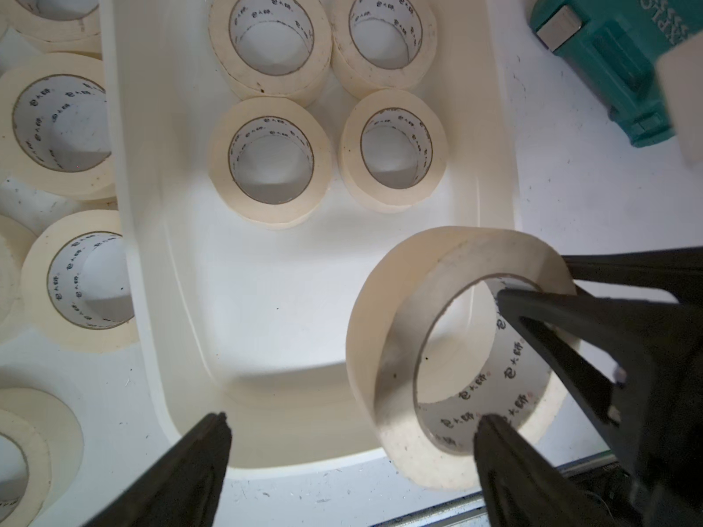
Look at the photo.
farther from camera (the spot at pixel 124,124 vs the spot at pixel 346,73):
the spot at pixel 346,73
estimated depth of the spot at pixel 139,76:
24.5 centimetres
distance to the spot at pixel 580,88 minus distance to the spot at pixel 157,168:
13.5 centimetres
